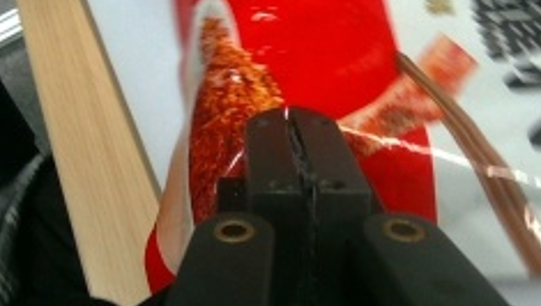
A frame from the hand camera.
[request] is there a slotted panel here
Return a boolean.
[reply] False
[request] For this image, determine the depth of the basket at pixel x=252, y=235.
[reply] Can't see any basket
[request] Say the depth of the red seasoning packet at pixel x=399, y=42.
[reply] 13.4 centimetres
